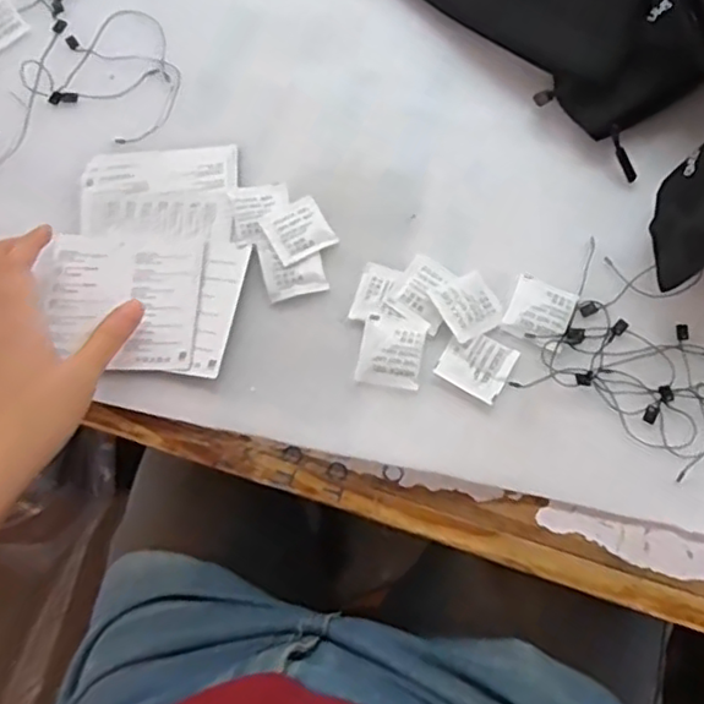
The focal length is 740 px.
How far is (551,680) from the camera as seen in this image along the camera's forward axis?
0.461 meters

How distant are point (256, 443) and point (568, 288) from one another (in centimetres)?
22.1

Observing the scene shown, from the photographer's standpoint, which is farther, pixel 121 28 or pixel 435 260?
pixel 121 28

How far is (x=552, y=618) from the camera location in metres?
0.473

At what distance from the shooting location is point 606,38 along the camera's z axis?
45.2 cm

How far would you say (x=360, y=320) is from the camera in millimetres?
470

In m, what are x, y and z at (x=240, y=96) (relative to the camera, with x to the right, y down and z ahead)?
(-0.082, -0.189, 0.539)

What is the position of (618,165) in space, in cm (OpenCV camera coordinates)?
(18.1, -12.6, 47.3)

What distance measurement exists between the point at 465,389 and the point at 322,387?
8.9 cm

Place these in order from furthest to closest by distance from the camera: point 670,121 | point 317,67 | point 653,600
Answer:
1. point 317,67
2. point 670,121
3. point 653,600

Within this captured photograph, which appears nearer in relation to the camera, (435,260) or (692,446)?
(692,446)

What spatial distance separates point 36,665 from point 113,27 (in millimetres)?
612

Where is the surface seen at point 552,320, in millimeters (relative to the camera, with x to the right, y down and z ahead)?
(127, -20, 456)

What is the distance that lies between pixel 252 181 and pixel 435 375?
0.624 feet

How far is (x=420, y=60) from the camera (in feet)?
1.716

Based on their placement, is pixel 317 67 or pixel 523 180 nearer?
pixel 523 180

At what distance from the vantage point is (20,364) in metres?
0.437

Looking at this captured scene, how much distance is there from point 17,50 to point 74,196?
0.147m

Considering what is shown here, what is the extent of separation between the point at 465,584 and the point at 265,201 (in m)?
0.293

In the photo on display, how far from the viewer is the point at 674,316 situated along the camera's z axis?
0.446 metres

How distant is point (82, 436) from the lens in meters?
0.752

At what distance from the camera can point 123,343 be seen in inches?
18.45

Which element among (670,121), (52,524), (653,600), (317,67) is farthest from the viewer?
(52,524)
